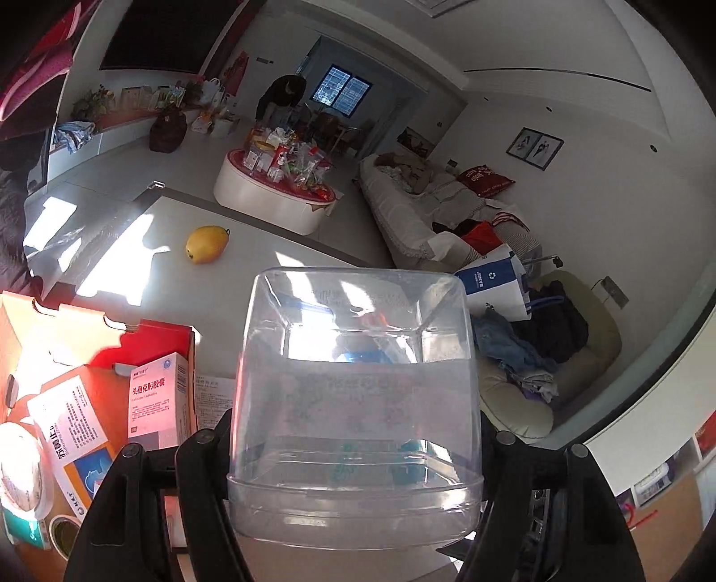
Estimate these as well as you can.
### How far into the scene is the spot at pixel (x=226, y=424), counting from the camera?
8.0cm

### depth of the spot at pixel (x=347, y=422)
7.4cm

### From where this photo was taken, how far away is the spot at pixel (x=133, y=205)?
38.2cm

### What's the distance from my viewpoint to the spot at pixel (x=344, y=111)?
454.9cm

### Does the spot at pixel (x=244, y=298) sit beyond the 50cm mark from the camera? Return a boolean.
False

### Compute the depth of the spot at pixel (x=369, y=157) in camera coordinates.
339.8cm

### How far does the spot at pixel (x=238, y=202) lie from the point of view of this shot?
133.5cm

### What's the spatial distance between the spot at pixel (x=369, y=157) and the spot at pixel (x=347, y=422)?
394.8cm

